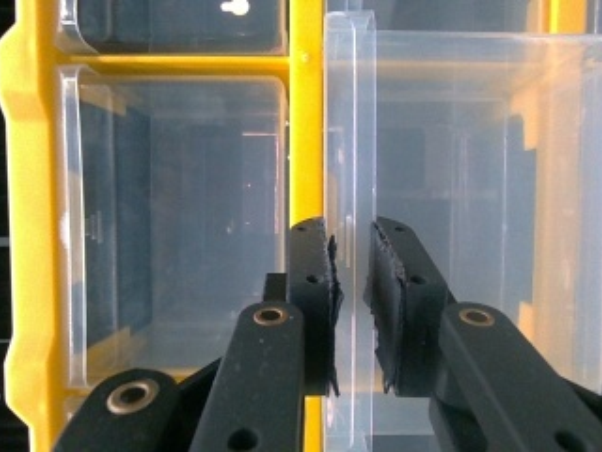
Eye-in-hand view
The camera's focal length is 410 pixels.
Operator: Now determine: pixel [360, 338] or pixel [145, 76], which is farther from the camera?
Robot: pixel [145, 76]
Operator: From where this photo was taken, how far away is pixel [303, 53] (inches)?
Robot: 5.7
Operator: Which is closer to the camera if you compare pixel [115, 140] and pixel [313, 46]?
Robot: pixel [313, 46]
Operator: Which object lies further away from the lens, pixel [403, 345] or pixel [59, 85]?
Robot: pixel [59, 85]
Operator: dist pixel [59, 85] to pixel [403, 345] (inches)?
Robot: 5.6
